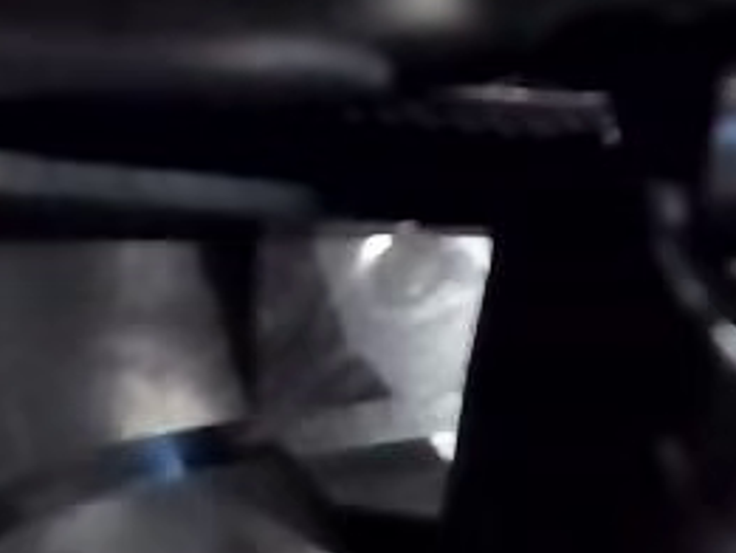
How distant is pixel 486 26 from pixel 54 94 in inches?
1.20

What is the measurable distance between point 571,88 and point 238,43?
0.02 metres

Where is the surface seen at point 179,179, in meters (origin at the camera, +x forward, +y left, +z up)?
(0.075, 0.017, 0.009)

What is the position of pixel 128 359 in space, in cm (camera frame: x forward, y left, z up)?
(11.1, 3.2, -1.1)

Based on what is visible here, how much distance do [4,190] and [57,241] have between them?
0.070ft

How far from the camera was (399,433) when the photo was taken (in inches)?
4.70

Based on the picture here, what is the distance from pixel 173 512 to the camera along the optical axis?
11.9 centimetres

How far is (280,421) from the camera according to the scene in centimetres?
11.8

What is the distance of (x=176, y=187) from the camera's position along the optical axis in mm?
78

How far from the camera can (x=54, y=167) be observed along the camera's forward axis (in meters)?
0.08

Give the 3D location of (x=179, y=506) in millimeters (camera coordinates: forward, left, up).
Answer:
(119, 27, -33)

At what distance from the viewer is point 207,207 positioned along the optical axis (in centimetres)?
8.3

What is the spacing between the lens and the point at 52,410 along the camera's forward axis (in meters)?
0.11

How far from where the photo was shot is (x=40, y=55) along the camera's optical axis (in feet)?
0.17

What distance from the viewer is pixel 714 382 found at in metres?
0.05
